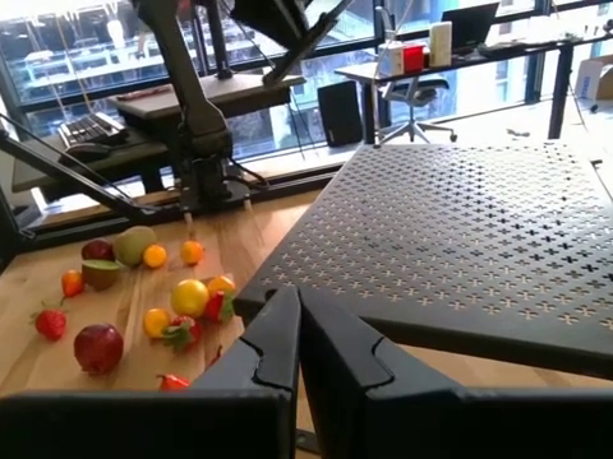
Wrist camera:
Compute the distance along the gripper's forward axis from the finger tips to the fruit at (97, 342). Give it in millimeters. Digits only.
240

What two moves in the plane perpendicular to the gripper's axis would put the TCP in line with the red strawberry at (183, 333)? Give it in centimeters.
left: 9.4, then down: 18.7

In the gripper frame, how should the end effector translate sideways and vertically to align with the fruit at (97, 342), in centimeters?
left: 17.3, then down: 18.5

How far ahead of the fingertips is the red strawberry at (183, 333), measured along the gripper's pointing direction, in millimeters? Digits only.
258

